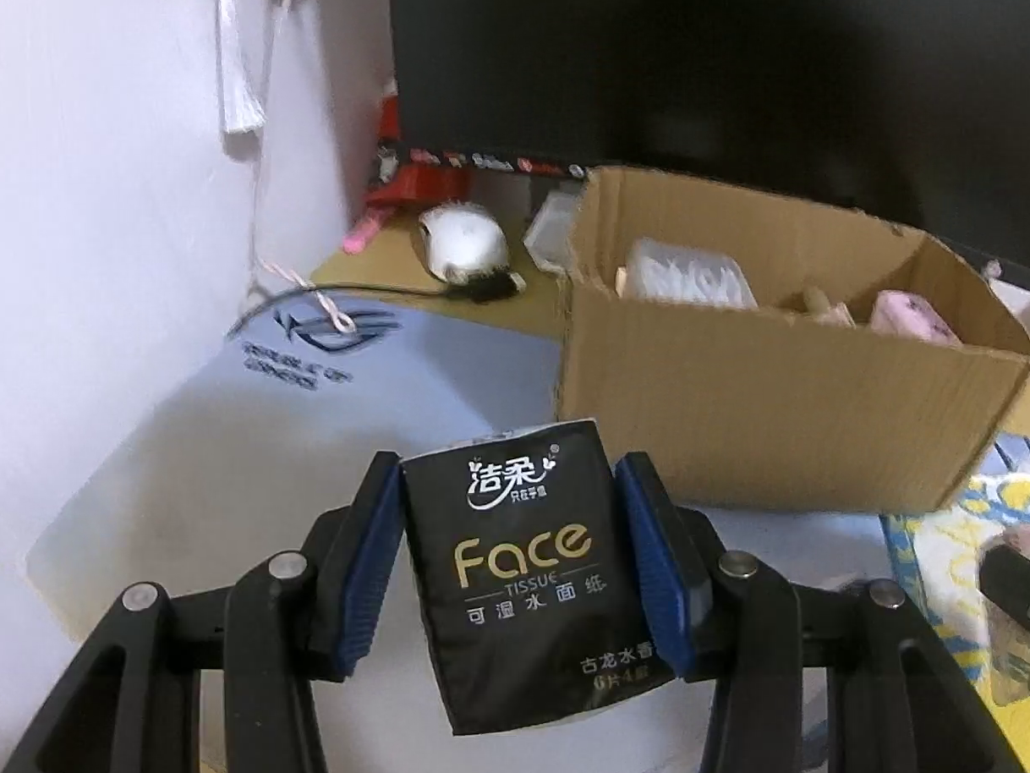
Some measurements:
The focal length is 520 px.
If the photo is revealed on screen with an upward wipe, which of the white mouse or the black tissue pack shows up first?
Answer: the black tissue pack
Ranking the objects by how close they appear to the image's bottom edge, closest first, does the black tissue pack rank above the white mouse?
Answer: yes
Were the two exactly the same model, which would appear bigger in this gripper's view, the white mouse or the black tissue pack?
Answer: the black tissue pack
